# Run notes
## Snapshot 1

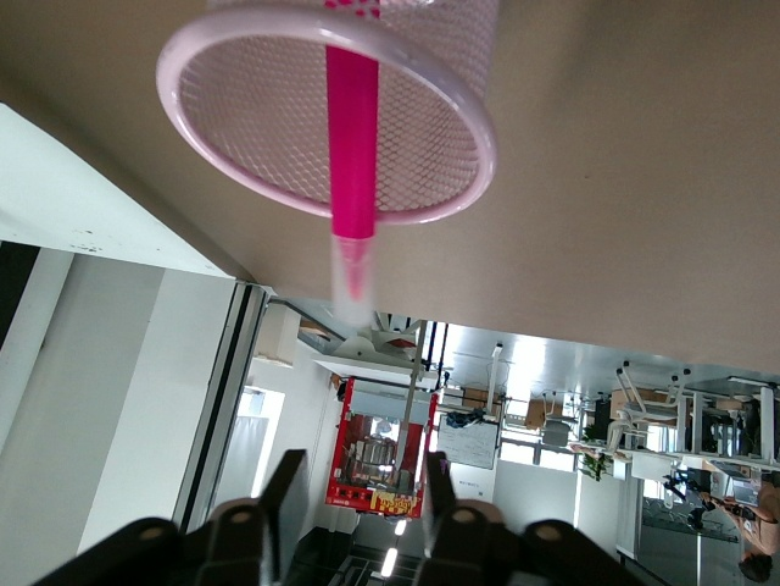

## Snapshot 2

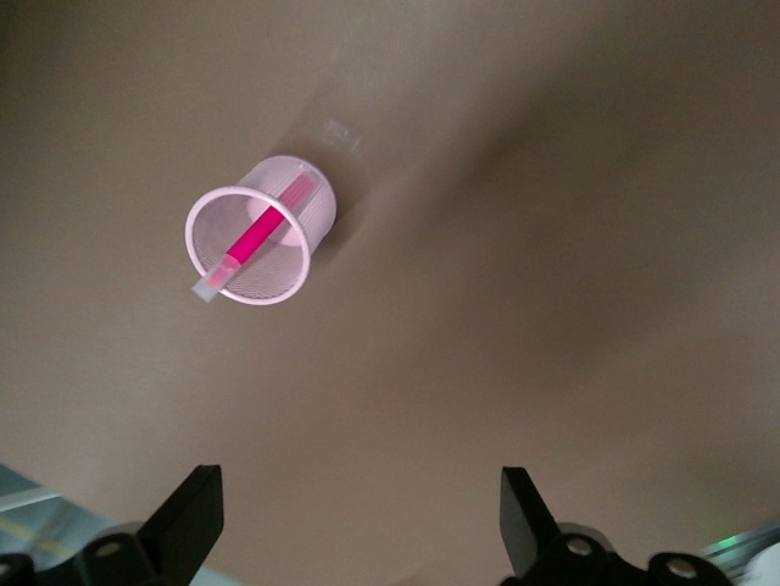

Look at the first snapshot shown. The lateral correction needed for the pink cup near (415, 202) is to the right.
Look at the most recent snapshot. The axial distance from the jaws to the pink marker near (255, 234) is 180 mm.
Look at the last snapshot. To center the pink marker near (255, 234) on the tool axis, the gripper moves 88 mm to the left and 92 mm up.
